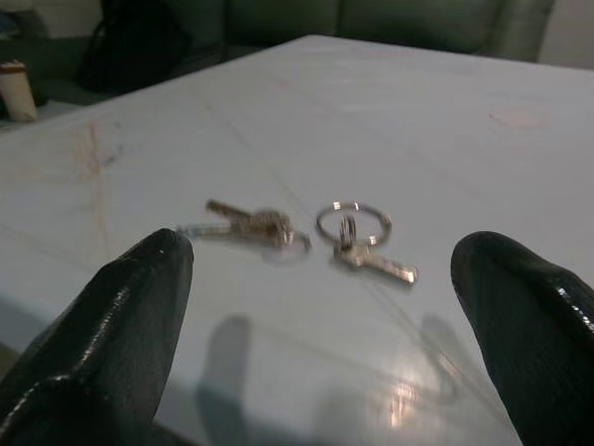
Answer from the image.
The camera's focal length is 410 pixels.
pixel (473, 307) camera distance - 96 millimeters
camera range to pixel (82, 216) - 217 millimeters
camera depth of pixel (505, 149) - 331 millimeters
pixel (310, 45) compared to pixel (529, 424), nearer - Pixel (529, 424)
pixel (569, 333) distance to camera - 64 millimeters
